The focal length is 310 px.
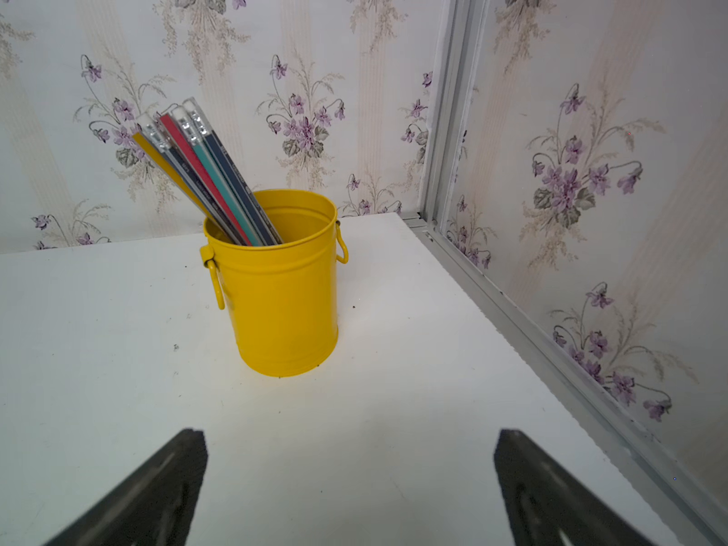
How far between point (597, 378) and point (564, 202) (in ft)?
0.599

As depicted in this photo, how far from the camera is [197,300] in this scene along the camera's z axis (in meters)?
0.318

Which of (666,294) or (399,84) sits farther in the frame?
(399,84)

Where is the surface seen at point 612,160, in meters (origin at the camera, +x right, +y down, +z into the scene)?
(0.237, -0.101, 0.309)

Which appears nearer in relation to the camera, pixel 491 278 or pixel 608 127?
pixel 608 127

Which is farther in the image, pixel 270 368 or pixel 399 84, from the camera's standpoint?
pixel 399 84

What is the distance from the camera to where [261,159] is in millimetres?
471

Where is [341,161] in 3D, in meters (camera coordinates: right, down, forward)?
(-0.039, -0.175, 0.512)

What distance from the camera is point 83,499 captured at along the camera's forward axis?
0.174 metres

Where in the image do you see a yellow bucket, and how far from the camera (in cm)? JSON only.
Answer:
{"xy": [287, 292], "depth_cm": 23.2}

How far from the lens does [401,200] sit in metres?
0.579

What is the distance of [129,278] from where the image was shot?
1.111 ft

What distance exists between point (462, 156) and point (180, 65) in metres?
0.424

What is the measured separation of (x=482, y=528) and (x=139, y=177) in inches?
21.29

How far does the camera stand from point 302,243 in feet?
0.714

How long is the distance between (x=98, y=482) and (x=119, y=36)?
449mm

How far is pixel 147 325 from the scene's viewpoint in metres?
0.284

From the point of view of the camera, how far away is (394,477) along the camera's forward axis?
198 mm
